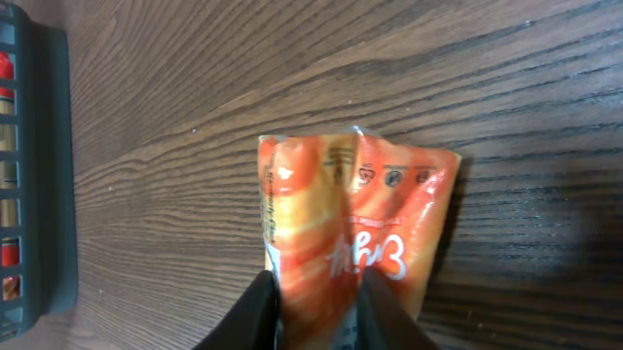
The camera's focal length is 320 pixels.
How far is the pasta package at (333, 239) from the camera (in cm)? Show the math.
True size: about 4.8 cm
Opposite edges: (266, 245), (441, 230)
Size in the image = sqrt((441 - 266)^2 + (245 - 230)^2) = 176 px
Depth = focal length * true size / size in the image = 320 * 4.8 / 176 = 8.7 cm
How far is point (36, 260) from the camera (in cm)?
31.0
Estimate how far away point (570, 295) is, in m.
0.079
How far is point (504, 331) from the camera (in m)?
0.088
